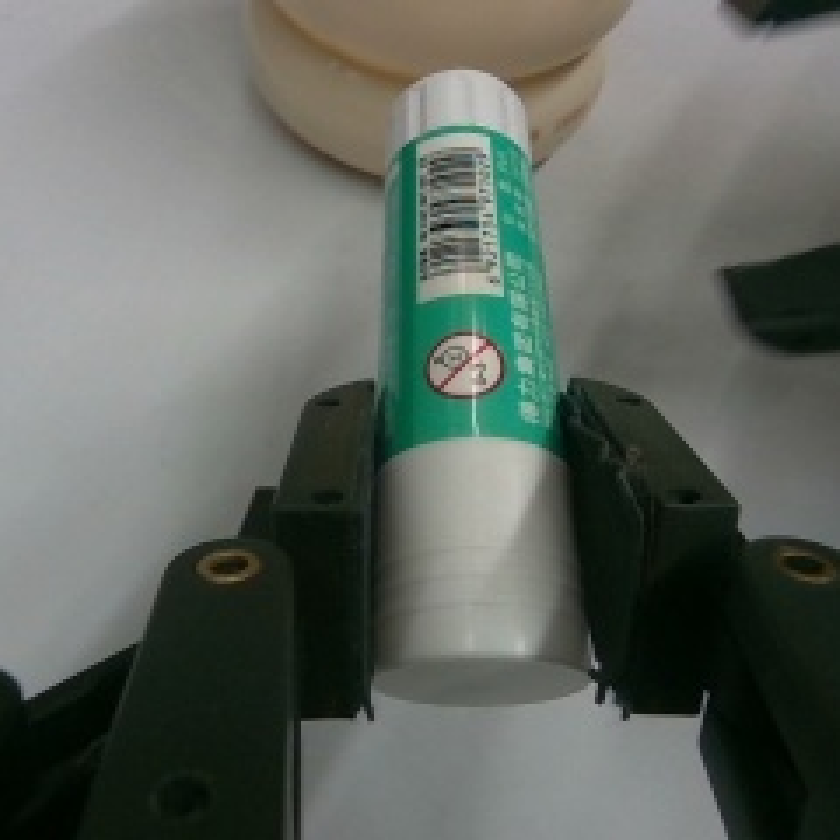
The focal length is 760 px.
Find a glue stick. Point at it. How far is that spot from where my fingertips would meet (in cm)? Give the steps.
Where the fingertips would meet: at (463, 471), depth ≈ 11.4 cm
Glue stick: at (477, 617), depth ≈ 7.1 cm
Forward = object depth - fingertip depth = 7.1 - 11.4 = -4.3 cm
Right of the fingertips ≈ -0.2 cm
Down from the fingertips ≈ 1.1 cm
Straight-line distance = √(forward² + right² + down²) = √((-4.3)² + (-0.2)² + 1.1²) = 4.4 cm
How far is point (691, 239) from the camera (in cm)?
21.7
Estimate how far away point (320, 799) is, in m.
0.135
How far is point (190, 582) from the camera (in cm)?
6.6
